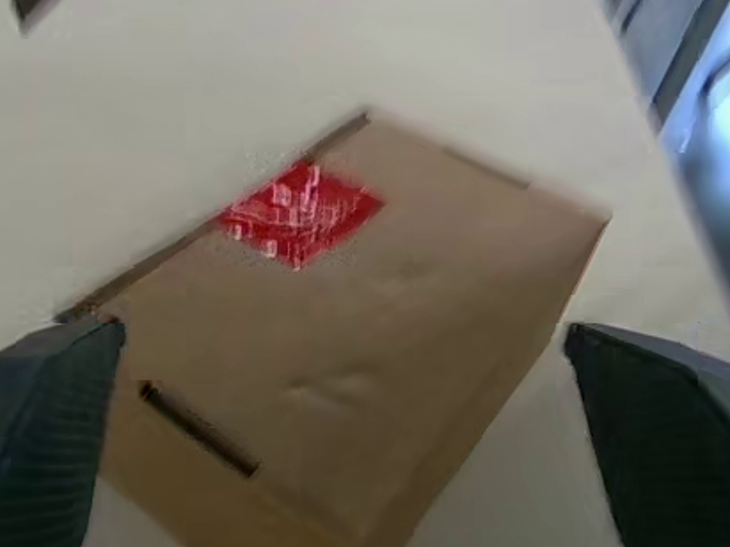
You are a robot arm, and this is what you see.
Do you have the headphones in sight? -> no
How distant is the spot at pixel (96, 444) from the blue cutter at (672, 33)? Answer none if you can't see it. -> none
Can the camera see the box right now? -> yes
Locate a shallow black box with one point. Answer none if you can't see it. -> none
